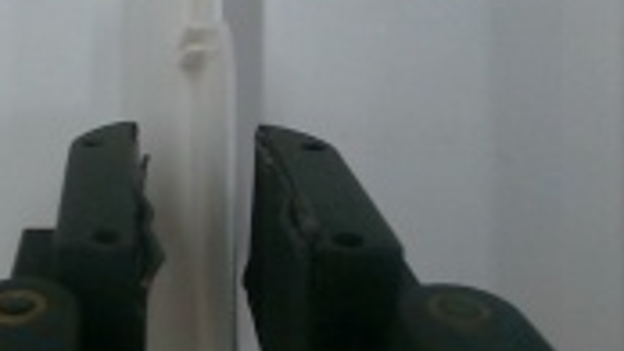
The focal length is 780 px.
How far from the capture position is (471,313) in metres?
0.09

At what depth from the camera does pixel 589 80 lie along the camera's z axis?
216 millimetres

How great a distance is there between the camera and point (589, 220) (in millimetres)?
215

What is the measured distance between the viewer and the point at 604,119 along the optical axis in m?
0.22

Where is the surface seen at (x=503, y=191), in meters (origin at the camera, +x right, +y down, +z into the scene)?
(0.047, 0.004, 0.211)

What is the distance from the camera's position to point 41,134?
6.94 inches

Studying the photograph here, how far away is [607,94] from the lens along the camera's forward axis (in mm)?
217

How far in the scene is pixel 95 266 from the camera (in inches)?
3.22

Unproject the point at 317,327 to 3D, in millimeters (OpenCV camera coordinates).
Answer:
(0, 17, 87)

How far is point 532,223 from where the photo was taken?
0.695 ft

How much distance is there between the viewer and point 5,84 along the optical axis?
6.89 inches
